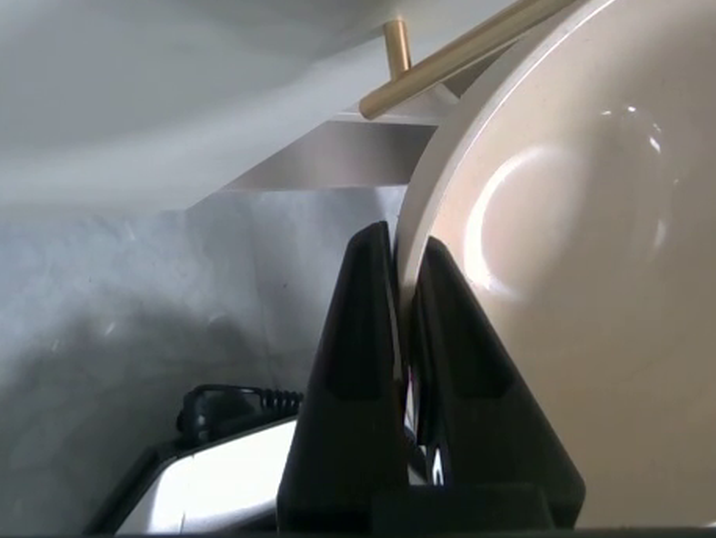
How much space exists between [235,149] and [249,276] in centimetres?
46.2

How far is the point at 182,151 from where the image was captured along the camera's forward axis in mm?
308

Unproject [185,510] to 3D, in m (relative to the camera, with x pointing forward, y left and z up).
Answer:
(0.495, 0.170, -0.236)

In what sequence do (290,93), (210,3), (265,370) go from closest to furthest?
1. (210,3)
2. (290,93)
3. (265,370)

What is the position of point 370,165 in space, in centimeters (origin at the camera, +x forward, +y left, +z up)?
(76.9, -1.5, 15.5)

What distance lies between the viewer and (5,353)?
60.4 cm

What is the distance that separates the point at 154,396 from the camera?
69.7cm

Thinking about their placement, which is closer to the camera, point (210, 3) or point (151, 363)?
point (210, 3)

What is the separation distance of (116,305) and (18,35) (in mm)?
585

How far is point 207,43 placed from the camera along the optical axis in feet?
0.56

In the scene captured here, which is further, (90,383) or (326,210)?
(326,210)

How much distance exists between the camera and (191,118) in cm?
24.8

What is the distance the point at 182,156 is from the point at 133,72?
0.458 feet

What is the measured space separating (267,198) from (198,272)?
0.16 metres

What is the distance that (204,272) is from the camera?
739 millimetres

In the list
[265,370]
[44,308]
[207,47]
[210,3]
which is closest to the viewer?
[210,3]

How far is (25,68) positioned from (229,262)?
1.980 feet

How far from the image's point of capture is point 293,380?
815 mm

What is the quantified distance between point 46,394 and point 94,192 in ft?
1.22

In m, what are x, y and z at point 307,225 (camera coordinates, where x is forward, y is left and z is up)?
(0.835, 0.086, 0.071)

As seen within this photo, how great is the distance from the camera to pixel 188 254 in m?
0.73

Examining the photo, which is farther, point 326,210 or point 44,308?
point 326,210

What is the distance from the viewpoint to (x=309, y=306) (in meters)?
0.83
